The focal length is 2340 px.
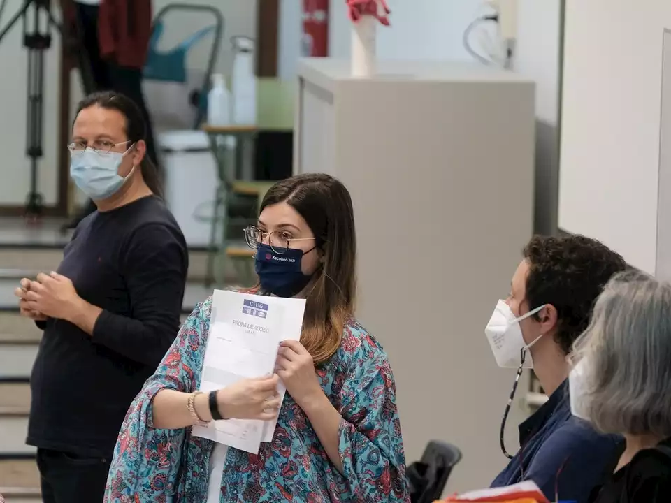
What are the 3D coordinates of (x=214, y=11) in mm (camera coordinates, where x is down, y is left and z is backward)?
(-1528, 772, -14901)

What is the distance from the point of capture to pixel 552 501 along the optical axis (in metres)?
3.56

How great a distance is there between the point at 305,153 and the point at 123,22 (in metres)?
3.36

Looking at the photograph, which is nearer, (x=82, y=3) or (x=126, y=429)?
(x=126, y=429)

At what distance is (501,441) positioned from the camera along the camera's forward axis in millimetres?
4053

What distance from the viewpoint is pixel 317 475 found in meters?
3.86

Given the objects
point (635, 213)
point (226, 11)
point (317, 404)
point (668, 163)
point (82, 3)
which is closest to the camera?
point (317, 404)

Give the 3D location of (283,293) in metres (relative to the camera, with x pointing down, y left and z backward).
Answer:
(0.07, 0.09, -4.05)

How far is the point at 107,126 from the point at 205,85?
354 inches

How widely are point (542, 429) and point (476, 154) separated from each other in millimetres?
3675

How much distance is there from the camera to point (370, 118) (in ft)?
24.0

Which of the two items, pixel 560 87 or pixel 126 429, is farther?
pixel 560 87

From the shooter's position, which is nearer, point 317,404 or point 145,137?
point 317,404

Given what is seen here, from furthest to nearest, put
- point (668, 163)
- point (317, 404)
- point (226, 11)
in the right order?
1. point (226, 11)
2. point (668, 163)
3. point (317, 404)

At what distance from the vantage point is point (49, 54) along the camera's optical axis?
14.6 m

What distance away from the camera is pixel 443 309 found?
295 inches

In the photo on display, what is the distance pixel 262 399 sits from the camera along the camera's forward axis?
3.71 metres

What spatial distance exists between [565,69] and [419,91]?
53cm

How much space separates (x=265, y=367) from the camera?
3.77 metres

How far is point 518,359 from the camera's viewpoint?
158 inches

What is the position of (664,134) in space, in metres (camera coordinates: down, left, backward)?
(-0.25, -0.70, -5.00)

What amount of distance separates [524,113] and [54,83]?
774 centimetres

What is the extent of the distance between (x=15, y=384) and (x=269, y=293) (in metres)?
6.69
